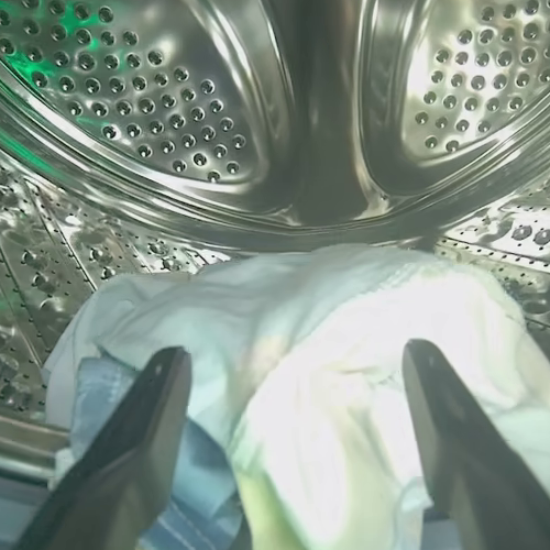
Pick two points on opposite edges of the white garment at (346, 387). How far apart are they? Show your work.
Physical size: about 6.9 cm
Opposite edges: (266, 477), (457, 264)
Size in pixels = sqrt((457 - 266)^2 + (477 - 264)^2) = 286 px
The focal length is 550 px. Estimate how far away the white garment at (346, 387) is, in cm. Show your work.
Depth = focal length * physical size / size in pixels = 550 * 6.9 / 286 = 13.3 cm
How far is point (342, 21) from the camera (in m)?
0.34
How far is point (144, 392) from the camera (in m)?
0.09
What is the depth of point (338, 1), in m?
0.33
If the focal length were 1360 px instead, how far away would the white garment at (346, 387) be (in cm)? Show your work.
Depth = focal length * physical size / size in pixels = 1360 * 6.9 / 286 = 32.8 cm
